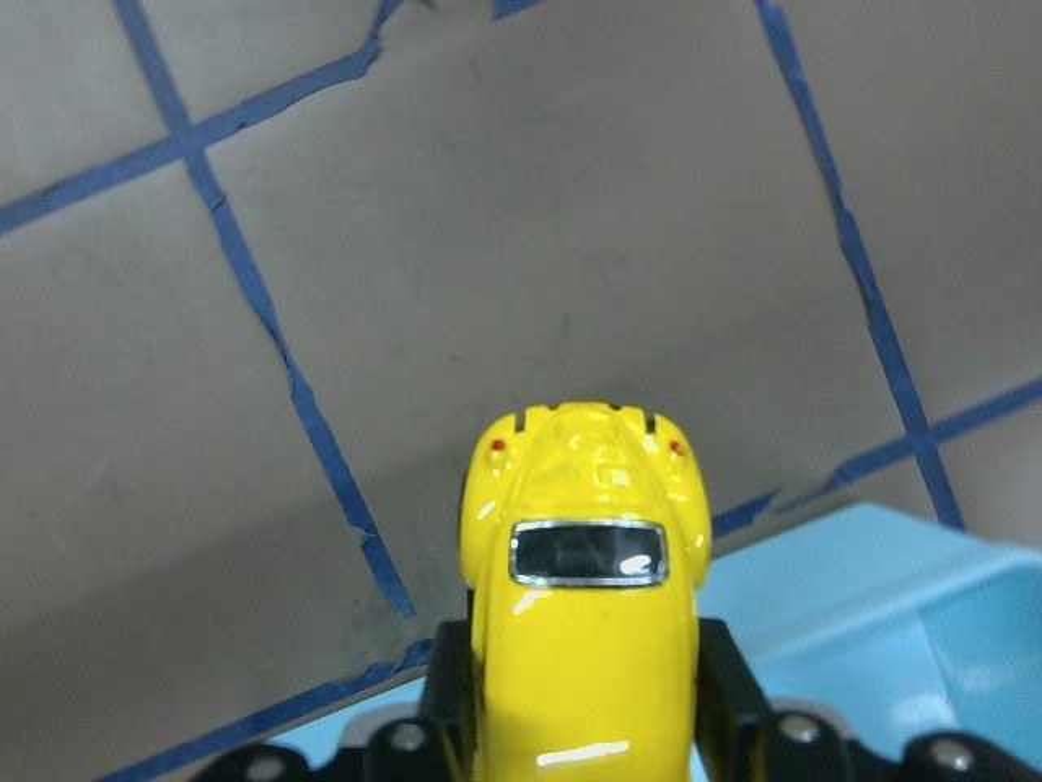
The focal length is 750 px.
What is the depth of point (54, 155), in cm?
30.7
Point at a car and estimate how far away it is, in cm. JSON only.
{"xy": [588, 528], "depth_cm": 12.4}
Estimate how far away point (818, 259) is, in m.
0.315
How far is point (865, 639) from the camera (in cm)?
33.1
